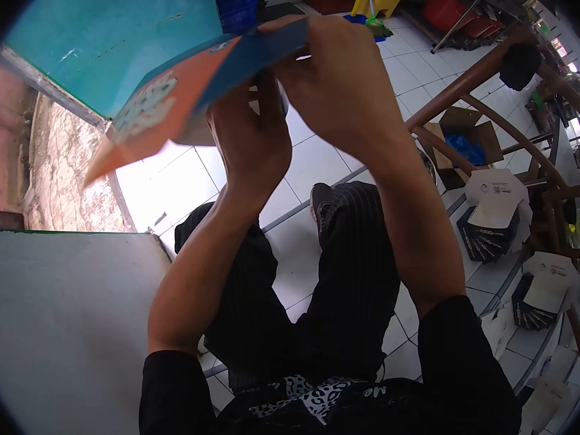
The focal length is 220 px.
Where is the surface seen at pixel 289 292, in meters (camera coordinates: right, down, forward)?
(-0.001, 0.266, 0.761)

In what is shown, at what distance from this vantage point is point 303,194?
106.6cm

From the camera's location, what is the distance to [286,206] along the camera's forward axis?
93.5 cm

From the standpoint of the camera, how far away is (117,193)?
1.044 meters

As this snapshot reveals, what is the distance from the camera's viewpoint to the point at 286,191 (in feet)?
3.381

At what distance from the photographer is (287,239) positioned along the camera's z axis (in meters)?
0.791

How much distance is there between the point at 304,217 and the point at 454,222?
0.565 metres

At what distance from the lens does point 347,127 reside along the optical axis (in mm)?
127

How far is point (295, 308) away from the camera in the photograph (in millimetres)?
765

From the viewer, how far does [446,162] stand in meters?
0.865

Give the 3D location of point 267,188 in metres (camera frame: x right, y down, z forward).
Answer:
(-0.022, -0.027, 0.211)

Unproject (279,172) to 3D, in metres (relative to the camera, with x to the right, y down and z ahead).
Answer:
(-0.010, -0.042, 0.206)

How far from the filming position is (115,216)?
6.091ft
